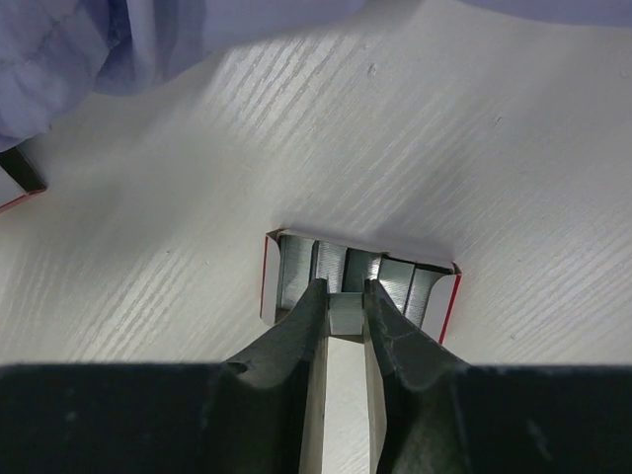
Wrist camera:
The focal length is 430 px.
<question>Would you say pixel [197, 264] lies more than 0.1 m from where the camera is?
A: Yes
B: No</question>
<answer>A: Yes</answer>
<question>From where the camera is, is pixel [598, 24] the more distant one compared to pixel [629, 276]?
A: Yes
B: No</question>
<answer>B: No</answer>
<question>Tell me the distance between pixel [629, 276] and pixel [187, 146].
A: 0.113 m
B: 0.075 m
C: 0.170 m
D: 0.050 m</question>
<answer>C: 0.170 m</answer>
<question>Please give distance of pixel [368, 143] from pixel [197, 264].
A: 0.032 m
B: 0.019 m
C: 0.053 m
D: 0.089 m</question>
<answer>D: 0.089 m</answer>
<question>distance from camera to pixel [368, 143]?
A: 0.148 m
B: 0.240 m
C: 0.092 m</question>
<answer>A: 0.148 m</answer>
